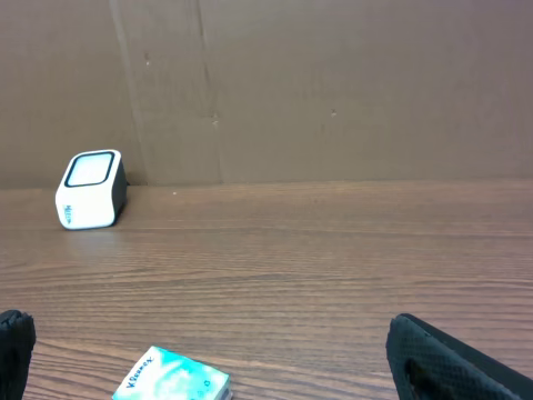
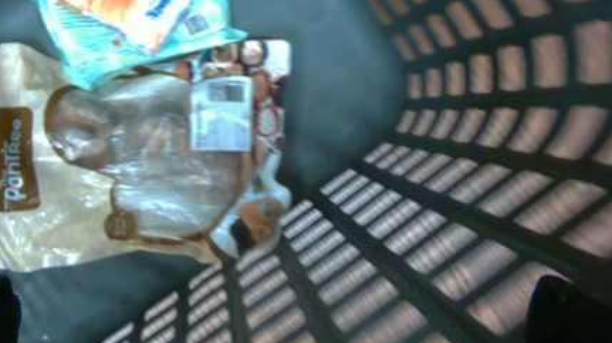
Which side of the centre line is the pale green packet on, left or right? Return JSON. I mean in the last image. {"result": "left"}
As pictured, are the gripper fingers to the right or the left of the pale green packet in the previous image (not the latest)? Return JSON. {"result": "right"}
